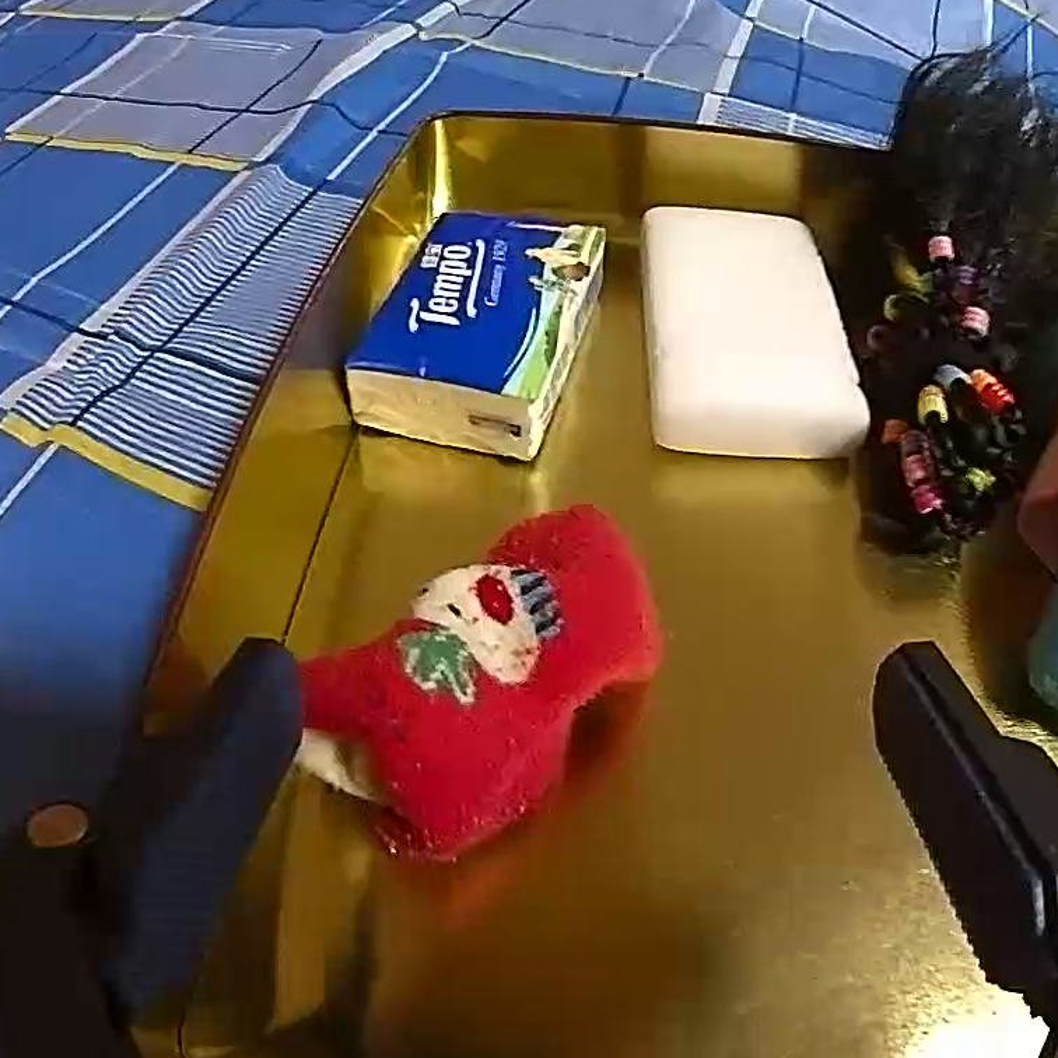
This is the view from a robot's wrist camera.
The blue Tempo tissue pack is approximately 5.5 cm in width.
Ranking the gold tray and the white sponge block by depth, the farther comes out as the white sponge block.
